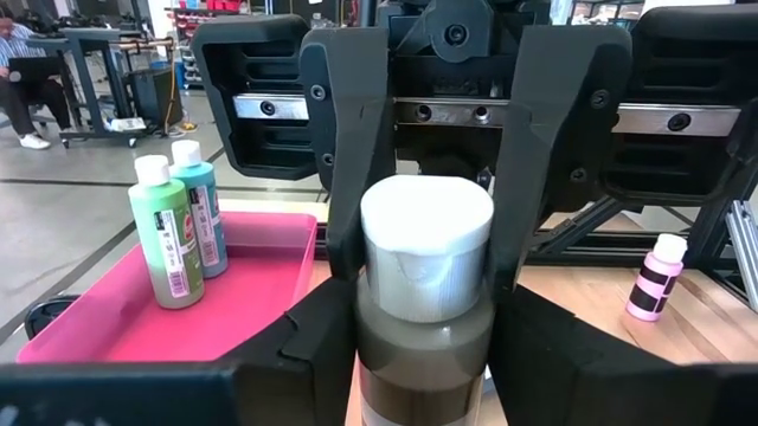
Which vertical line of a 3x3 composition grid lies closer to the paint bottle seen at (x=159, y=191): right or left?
Left.

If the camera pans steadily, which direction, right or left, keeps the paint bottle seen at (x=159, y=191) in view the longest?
Left.

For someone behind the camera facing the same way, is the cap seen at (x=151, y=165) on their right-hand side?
No.

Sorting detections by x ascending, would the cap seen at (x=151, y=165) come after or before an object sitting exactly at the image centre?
Before.

